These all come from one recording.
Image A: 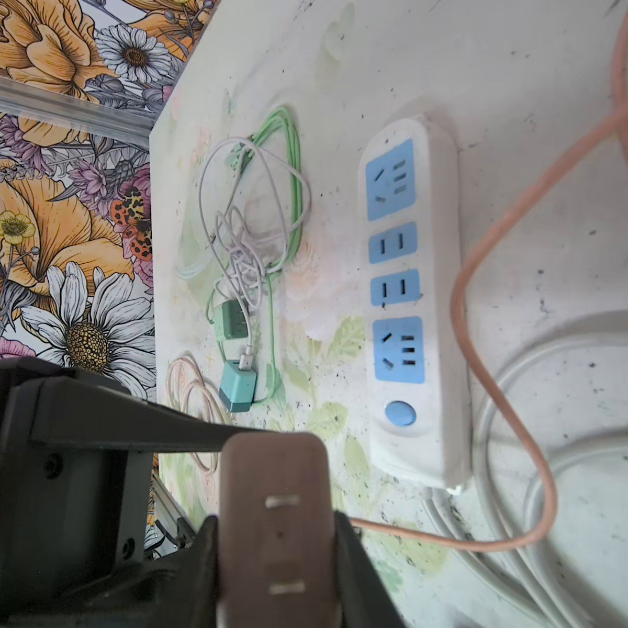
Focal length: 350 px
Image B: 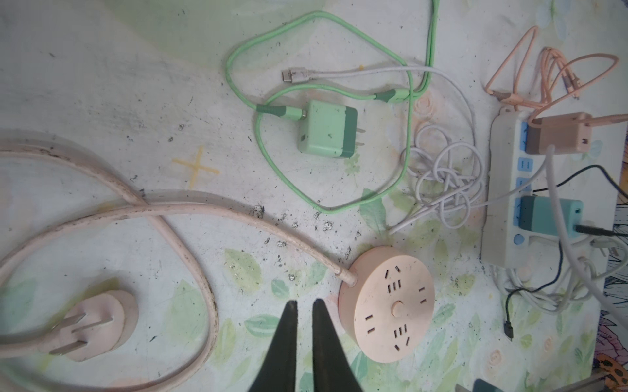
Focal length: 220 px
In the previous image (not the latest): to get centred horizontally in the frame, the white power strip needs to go left.
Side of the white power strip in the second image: right.
